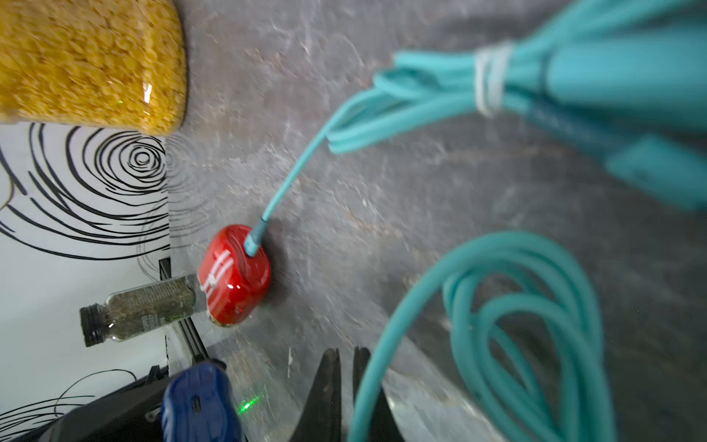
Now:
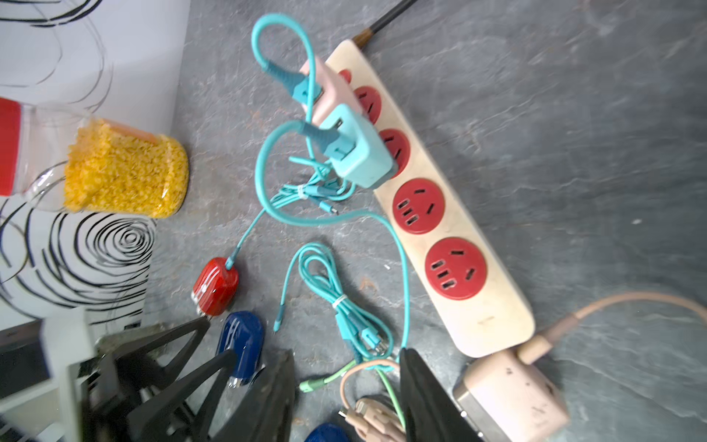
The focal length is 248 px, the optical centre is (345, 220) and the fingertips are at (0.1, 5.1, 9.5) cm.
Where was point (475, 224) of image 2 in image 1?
out of view
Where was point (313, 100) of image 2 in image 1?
out of view
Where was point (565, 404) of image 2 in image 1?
out of view
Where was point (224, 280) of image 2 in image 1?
[243, 277]
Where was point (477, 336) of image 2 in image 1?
out of view
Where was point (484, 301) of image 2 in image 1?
out of view
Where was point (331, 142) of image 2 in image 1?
out of view
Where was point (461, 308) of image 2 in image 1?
out of view
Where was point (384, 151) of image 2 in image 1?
out of view
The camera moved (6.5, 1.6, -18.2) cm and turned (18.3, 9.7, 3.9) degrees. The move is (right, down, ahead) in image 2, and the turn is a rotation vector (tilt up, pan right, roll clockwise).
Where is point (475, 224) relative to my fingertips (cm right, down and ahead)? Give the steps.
Match in image 1: out of view, so can't triangulate
Estimated depth: about 16.1 cm
Right of the camera = (x - centre x) * depth / focal length = (475 - 345) * 16.1 / 248 = 8.4 cm
Down from the camera = (y - centre y) * depth / focal length = (224 - 220) * 16.1 / 248 = 0.3 cm
Offset = (right, down, depth) - fingertips = (8.4, 0.3, 16.1) - (0.1, 5.1, 9.5) = (8.3, -4.8, 6.6) cm
Between the fingers? no
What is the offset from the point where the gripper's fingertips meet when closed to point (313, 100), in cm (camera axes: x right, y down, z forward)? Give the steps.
Match in image 1: out of view, so can't triangulate
Estimated depth: about 15.9 cm
Right of the camera: about -2.0 cm
Down from the camera: about -7.1 cm
Offset = (right, down, depth) - fingertips = (-2.0, -7.1, 15.9) - (0.1, 5.1, 9.5) = (-2.1, -12.2, 6.4) cm
Between the fingers? no
